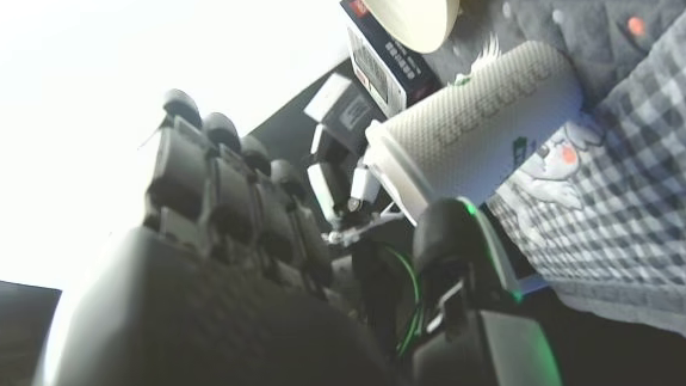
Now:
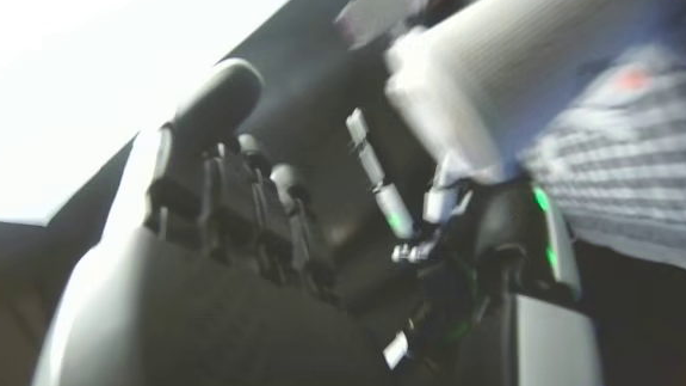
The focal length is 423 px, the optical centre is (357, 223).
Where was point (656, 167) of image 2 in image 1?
[600, 229]
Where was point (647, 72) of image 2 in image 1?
[573, 149]
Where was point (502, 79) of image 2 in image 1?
[437, 155]
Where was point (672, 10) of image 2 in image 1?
[575, 101]
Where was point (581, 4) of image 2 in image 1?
[499, 97]
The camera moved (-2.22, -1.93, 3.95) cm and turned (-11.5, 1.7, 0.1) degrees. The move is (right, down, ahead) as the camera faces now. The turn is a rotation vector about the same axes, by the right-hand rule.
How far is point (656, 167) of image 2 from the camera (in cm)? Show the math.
In image 1: (600, 229)
Lens distortion: too large to triangulate
Depth ≈ 25.0 cm
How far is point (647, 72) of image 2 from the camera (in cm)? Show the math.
In image 1: (573, 149)
Lens distortion: too large to triangulate
Depth ≈ 20.9 cm
